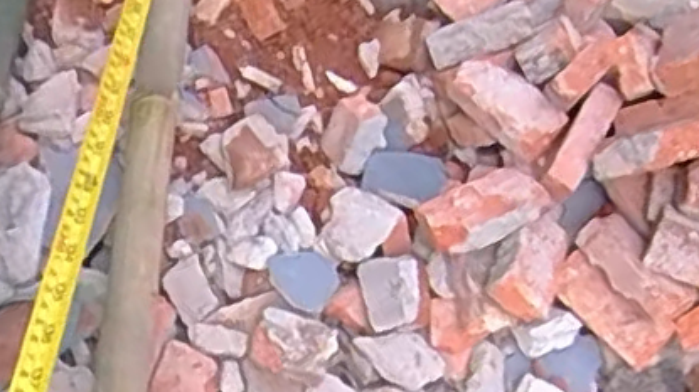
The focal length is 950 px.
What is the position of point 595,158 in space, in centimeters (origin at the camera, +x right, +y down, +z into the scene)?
(30.4, -4.6, 119.6)

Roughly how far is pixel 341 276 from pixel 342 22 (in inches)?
15.68

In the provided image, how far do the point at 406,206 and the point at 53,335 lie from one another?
0.831 metres

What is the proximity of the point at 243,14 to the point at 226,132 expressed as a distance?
19.0 cm

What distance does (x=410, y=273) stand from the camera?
1231mm

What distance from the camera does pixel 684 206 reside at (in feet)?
3.790

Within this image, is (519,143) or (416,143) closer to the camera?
(519,143)

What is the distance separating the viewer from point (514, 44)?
1.287 m

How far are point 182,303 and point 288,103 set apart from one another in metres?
0.327

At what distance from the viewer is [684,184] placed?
1158 mm

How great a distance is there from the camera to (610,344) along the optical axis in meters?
1.241

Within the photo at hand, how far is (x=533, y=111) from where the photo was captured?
124.5cm

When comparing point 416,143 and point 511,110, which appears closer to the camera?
point 511,110

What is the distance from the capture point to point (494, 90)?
1243 millimetres

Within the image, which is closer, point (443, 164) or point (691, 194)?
point (691, 194)

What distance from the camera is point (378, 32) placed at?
1435 millimetres

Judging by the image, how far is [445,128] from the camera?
53.12 inches

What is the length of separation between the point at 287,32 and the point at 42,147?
0.385 metres

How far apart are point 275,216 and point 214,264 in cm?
10.6

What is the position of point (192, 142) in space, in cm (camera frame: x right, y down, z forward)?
(-22.1, -7.6, 133.2)

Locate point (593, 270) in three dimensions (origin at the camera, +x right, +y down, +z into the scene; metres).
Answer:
(0.313, 0.095, 1.241)
